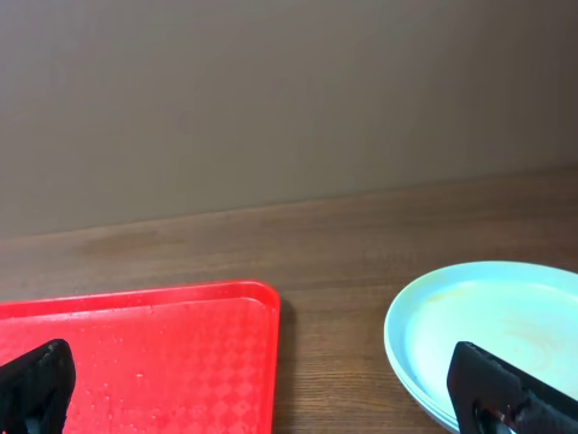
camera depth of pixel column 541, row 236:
0.448m
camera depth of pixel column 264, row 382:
0.315m
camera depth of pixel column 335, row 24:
0.512m
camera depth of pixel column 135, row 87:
0.553m
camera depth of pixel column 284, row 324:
0.378m
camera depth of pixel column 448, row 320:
0.340m
